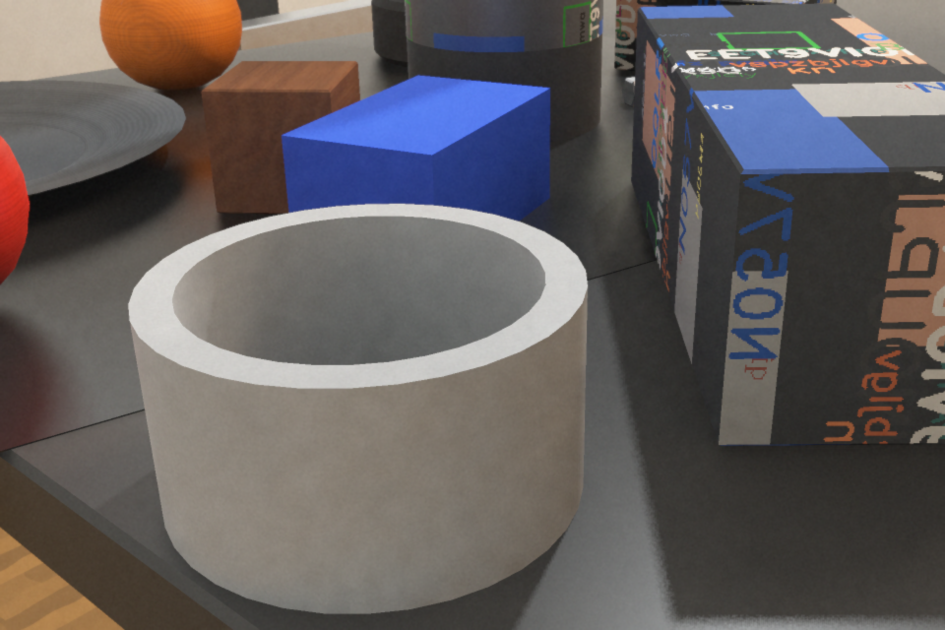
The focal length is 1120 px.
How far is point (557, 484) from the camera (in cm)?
22.2
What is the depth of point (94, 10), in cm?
345.2
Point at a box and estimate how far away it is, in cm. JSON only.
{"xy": [796, 219], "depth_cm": 23.3}
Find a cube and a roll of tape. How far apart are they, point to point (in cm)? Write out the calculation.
Cube: pixel (260, 121), depth ≈ 39.2 cm
Roll of tape: pixel (370, 439), depth ≈ 19.2 cm
Offset in the image plane ≈ 10.6 cm
Depth offset = 39.2 − 19.2 = 20.0 cm
Total distance = √(offset in the image plane² + depth offset²) = √(10.6² + 20.0²) = 22.6 cm
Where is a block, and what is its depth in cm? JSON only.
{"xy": [427, 149], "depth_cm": 33.4}
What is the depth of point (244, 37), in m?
2.278
